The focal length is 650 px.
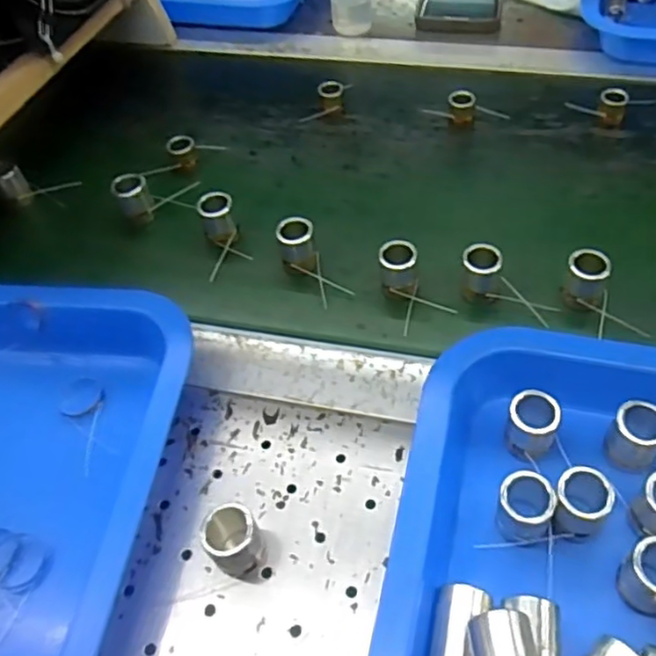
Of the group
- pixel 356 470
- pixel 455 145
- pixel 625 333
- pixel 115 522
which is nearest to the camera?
pixel 115 522

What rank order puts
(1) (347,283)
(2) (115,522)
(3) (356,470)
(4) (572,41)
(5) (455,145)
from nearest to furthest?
1. (2) (115,522)
2. (3) (356,470)
3. (1) (347,283)
4. (5) (455,145)
5. (4) (572,41)

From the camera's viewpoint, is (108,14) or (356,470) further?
(108,14)

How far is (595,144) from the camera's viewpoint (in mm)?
467

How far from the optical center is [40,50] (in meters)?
0.463

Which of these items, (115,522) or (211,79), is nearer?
(115,522)

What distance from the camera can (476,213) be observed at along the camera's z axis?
44.2 cm

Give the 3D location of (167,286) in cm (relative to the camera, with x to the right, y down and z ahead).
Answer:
(-10.1, -2.7, 42.1)

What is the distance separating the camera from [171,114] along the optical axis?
545mm

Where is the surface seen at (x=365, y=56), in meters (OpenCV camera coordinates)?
(0.033, -0.240, 0.560)

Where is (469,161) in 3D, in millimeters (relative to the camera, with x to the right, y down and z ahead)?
(106, -125, 474)

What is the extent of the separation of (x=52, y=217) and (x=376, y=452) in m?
0.302

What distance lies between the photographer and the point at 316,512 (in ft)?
1.050

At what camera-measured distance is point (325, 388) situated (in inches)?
14.18

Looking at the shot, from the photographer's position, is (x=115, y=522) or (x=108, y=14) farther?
(x=108, y=14)

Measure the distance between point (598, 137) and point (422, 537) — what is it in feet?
1.126

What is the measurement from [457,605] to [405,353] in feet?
0.461

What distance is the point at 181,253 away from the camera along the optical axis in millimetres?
445

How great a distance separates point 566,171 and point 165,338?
0.301 m

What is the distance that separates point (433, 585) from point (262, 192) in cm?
29.2

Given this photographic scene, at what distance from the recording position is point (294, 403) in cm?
35.6

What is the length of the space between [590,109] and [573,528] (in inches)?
13.29

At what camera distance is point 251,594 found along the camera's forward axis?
0.303 metres
